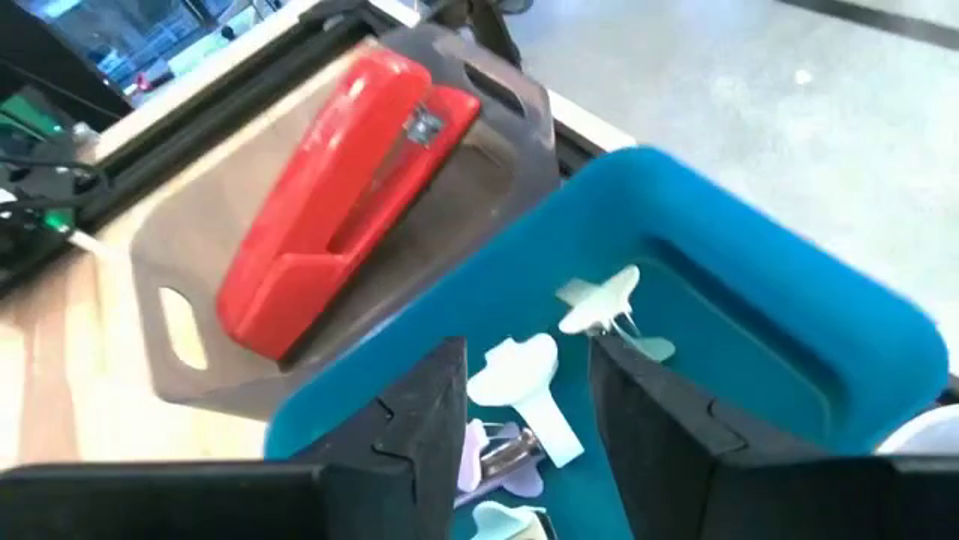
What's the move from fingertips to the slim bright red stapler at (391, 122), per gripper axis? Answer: Left 5.9 cm, up 4.0 cm, forward 15.5 cm.
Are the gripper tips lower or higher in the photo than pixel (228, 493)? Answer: Higher.
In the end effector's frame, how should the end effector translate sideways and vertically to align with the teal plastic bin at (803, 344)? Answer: Right 10.5 cm, down 3.2 cm.
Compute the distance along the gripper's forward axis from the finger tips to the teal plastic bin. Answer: Approximately 6.0 cm.
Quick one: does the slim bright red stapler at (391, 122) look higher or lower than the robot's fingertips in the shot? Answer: Higher.
